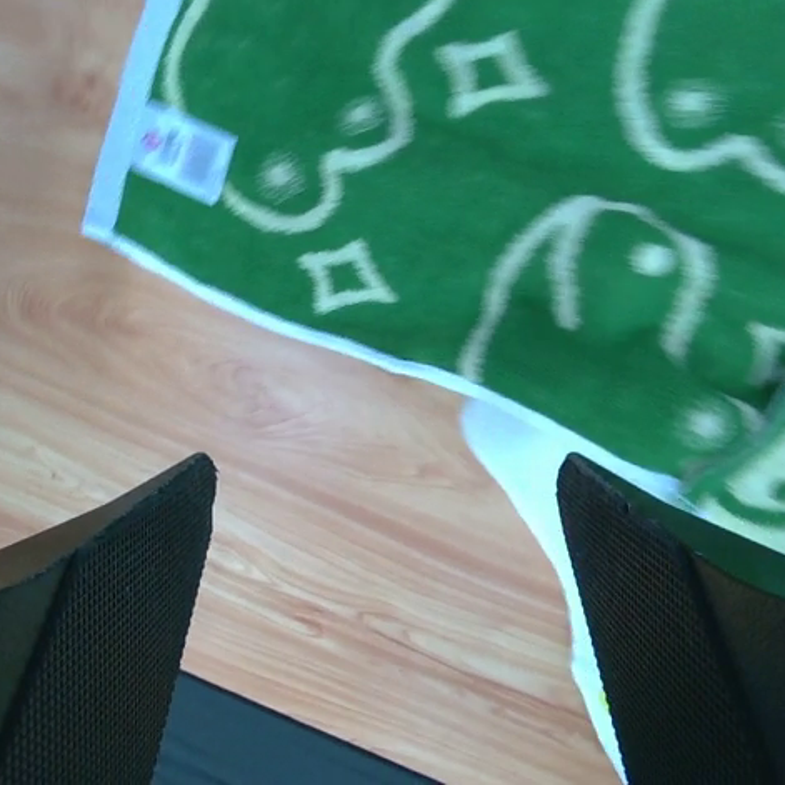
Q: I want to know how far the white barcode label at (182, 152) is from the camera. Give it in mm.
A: Around 292 millimeters
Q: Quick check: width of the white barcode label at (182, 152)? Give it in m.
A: Around 0.032 meters
